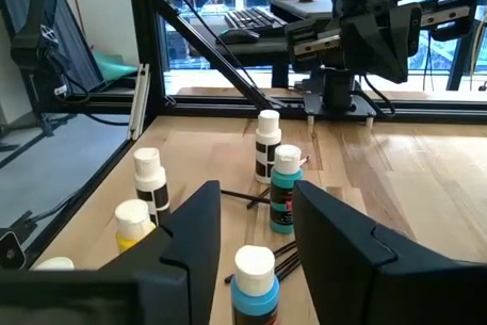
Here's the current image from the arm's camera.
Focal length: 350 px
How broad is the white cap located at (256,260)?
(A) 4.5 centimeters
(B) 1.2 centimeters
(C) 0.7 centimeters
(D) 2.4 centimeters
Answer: D
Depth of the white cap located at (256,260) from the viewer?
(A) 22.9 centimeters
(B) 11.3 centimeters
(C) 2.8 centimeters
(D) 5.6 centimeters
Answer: A
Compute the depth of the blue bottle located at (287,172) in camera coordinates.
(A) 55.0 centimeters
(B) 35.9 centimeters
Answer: B
